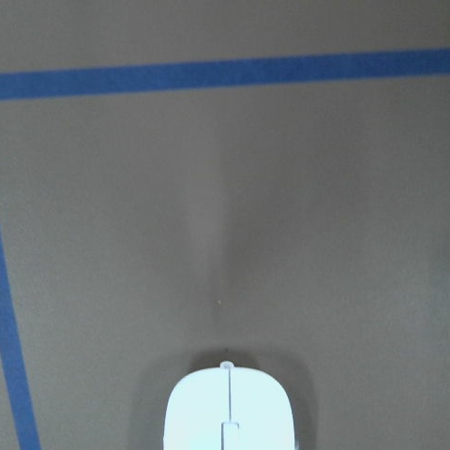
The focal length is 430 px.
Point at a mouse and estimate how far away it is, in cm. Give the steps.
Pixel: (227, 407)
Endpoints: (167, 405), (290, 405)
Size in pixels = 290 - 167 = 123 px
Physical size ~ 4.9 cm
Depth = focal length * physical size / size in pixels = 430 * 4.9 / 123 = 17.1 cm
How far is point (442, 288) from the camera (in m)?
0.196
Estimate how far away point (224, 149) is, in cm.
17.7
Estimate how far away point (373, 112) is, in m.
0.175
